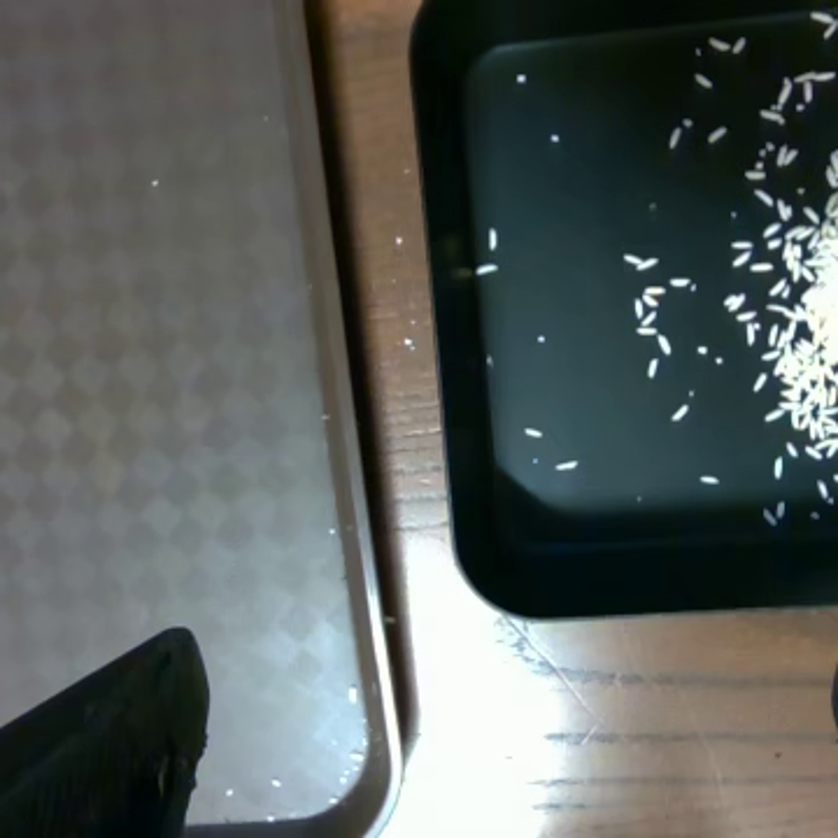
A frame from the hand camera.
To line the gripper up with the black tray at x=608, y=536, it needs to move 0.035 m right.
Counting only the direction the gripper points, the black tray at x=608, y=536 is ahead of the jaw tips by 0.148 m.
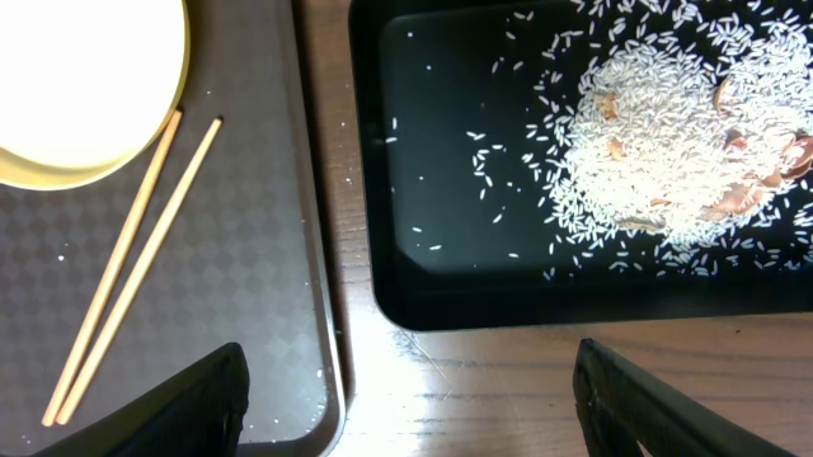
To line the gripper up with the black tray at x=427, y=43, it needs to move 0.013 m right.
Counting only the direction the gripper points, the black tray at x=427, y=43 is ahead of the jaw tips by 0.191 m.
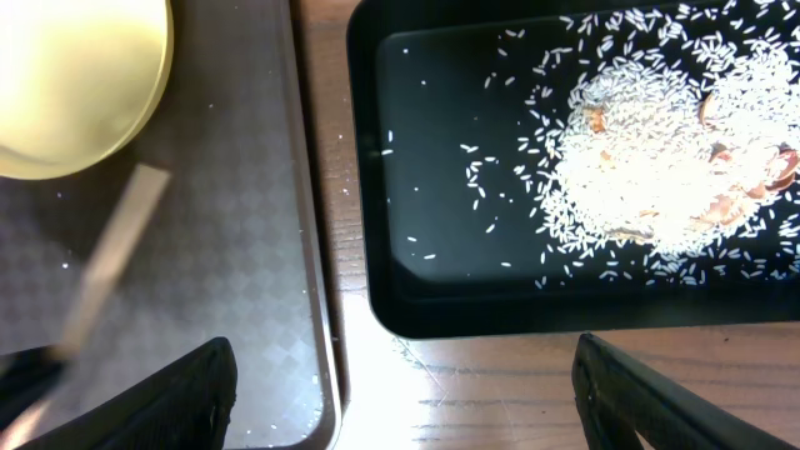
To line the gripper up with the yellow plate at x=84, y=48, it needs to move 0.202 m left.
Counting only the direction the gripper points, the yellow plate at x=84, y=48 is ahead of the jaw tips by 0.208 m.
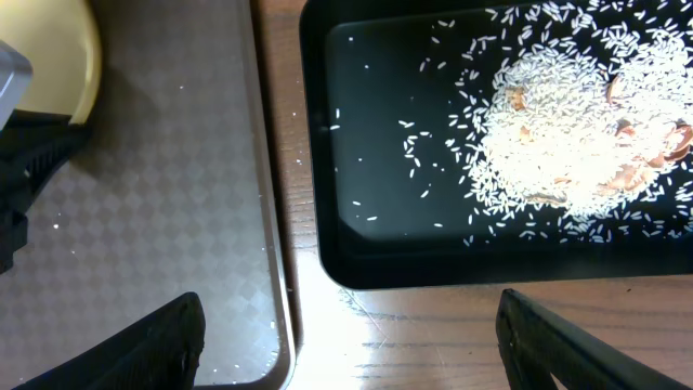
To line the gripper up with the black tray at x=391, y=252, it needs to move 0.035 m right.
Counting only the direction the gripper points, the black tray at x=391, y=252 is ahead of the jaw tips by 0.147 m.
